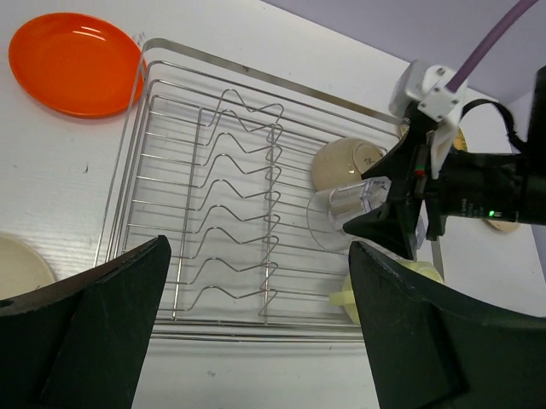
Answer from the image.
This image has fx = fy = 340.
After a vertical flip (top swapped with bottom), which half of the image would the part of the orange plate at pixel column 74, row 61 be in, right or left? Left.
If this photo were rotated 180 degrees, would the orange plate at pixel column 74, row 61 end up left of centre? No.
